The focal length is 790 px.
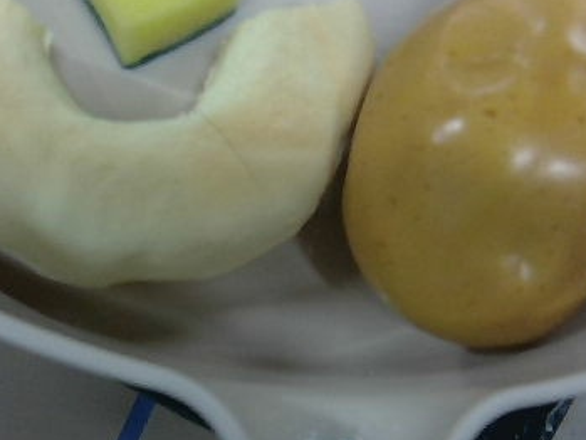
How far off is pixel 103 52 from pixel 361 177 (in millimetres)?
74

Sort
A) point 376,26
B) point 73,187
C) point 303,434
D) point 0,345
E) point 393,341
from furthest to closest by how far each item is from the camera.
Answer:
point 0,345
point 376,26
point 393,341
point 73,187
point 303,434

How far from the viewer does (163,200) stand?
16.1 centimetres

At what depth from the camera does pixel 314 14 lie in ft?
0.60

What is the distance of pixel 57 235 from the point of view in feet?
0.51

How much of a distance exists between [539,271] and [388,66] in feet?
0.18

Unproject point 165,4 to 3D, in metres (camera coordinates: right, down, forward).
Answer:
(-0.029, -0.049, 0.182)

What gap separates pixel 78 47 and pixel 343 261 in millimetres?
83

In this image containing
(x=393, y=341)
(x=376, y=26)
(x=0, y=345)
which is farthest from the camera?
(x=0, y=345)

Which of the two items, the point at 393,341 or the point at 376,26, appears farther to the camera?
the point at 376,26

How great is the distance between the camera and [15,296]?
0.17 m

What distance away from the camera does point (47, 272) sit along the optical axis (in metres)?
0.16

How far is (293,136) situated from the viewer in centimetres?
17.3

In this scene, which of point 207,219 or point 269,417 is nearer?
point 269,417

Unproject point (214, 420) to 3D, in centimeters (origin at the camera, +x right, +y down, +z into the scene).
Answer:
(-1.2, 3.0, 11.7)

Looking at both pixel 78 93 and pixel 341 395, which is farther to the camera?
pixel 78 93

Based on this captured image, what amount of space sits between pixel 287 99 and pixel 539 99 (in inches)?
2.06

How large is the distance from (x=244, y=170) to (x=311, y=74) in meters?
0.03

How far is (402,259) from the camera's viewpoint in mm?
166

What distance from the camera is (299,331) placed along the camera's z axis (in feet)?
0.60

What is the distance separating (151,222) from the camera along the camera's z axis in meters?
0.16

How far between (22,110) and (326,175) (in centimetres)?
6.6

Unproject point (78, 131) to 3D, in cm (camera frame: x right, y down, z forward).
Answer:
(-4.3, -1.8, 15.8)
